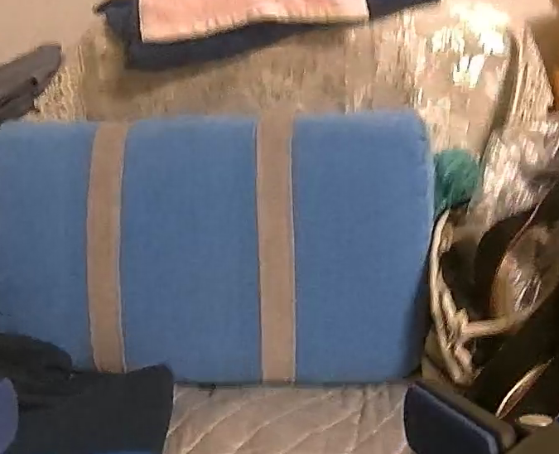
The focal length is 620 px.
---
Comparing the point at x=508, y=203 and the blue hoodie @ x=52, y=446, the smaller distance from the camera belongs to the blue hoodie @ x=52, y=446.
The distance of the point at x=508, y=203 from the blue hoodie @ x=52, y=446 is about twenty-four inches.
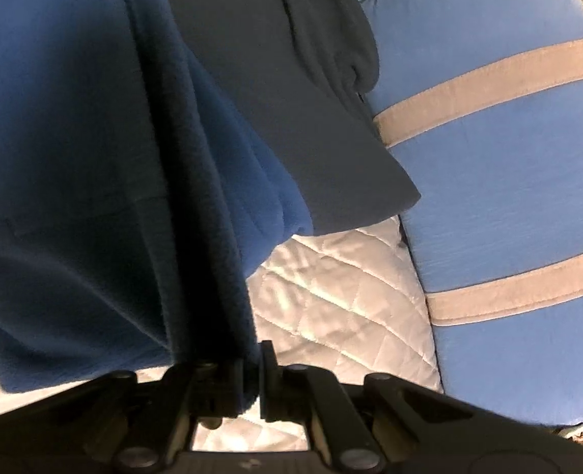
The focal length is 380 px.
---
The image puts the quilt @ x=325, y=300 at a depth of fifteen inches.
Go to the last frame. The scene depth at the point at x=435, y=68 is fifteen inches.
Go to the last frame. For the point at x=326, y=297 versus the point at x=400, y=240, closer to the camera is the point at x=326, y=297.
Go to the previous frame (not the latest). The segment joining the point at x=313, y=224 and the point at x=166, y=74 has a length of twelve inches.
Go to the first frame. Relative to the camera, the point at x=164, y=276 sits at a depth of thirty inches.
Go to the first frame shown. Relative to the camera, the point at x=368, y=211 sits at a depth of thirty inches.
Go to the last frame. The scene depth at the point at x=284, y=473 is two inches.
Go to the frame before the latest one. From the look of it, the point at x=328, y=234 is thirty inches from the camera.
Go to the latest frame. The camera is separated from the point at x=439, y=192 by sixteen inches.
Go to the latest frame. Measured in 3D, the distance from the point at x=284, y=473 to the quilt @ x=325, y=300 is thirteen inches.
